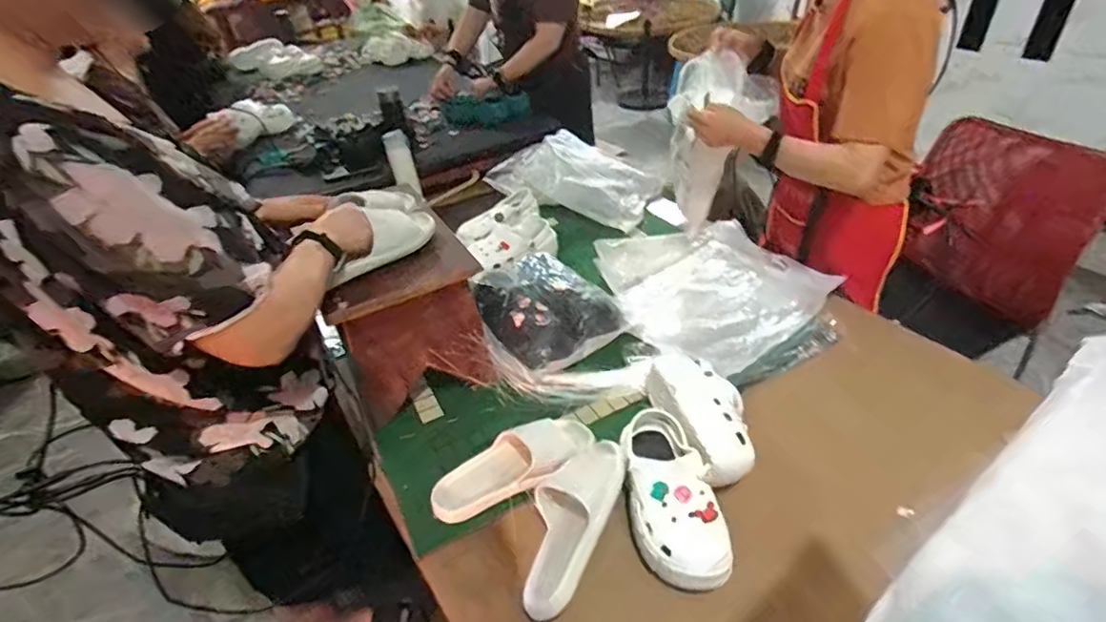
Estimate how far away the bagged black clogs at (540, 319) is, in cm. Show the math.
Opposite edges: (503, 349), (602, 288)
Physical size: about 22.9 cm
Size in pixels = sqrt((602 - 503)^2 + (349 - 288)^2) = 116 px
Focal length: about 560 px
Depth = focal length * physical size / size in pixels = 560 * 22.9 / 116 = 110.6 cm
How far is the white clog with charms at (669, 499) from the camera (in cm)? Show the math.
Opposite edges: (641, 410), (701, 591)
Physical size: about 26.4 cm
Size in pixels = sqrt((701 - 641)^2 + (591 - 410)^2) = 191 px
Depth = focal length * physical size / size in pixels = 560 * 26.4 / 191 = 77.4 cm
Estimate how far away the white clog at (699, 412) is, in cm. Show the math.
Opposite edges: (658, 354), (744, 476)
Physical size: about 23.3 cm
Size in pixels = sqrt((744 - 658)^2 + (476 - 354)^2) = 149 px
Depth = focal length * physical size / size in pixels = 560 * 23.3 / 149 = 87.6 cm
